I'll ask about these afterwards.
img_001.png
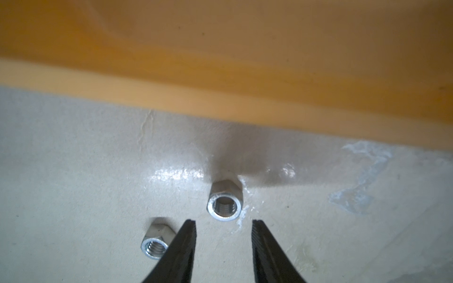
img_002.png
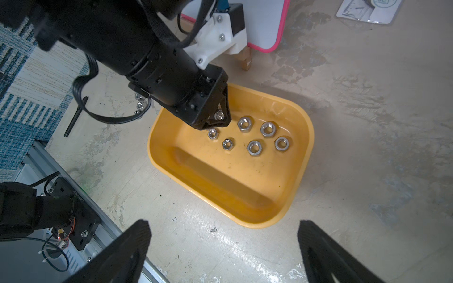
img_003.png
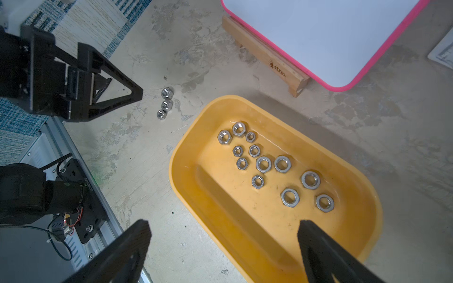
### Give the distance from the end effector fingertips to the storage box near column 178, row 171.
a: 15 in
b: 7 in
b: 7 in

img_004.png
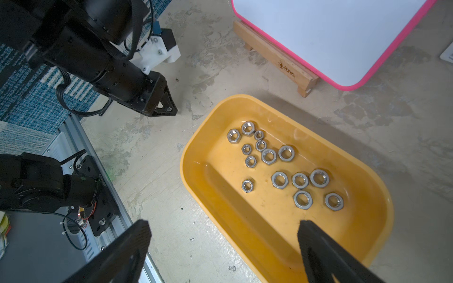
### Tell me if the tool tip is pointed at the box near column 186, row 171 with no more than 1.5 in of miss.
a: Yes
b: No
b: No

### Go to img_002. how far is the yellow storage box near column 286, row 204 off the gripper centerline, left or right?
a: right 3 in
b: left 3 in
a: right 3 in

